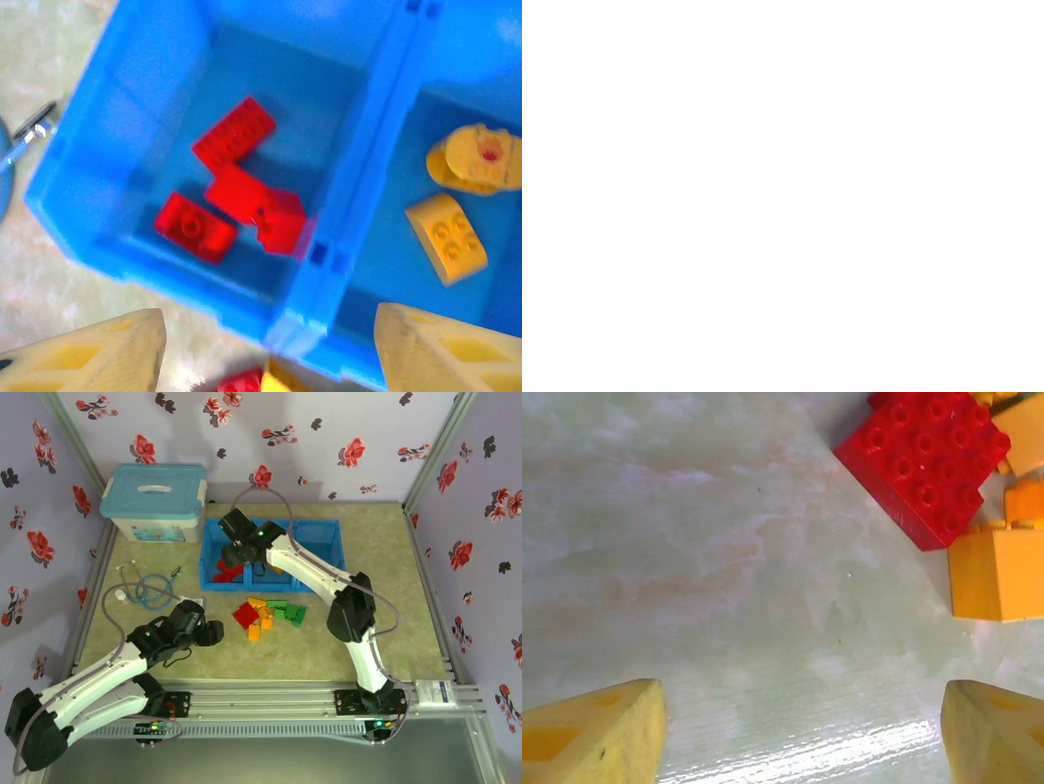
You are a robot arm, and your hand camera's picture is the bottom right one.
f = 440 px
in the cam frame, jaws up or down toward the red lego near column 927, row 453
Answer in a sentence.
Answer: In my own camera frame, to point at the red lego near column 927, row 453 I have to go up.
Relative to where the hand is now, is the red lego near column 927, row 453 left or right? Answer in a sentence.
Answer: Relative to my fingers, the red lego near column 927, row 453 is on my right.
Project the fingertip-to-red lego near column 927, row 453 vector onto the approach axis: how long is it? Answer in a sentence.
Answer: The approach depth from the fingertips to the red lego near column 927, row 453 is about 0.113 m.
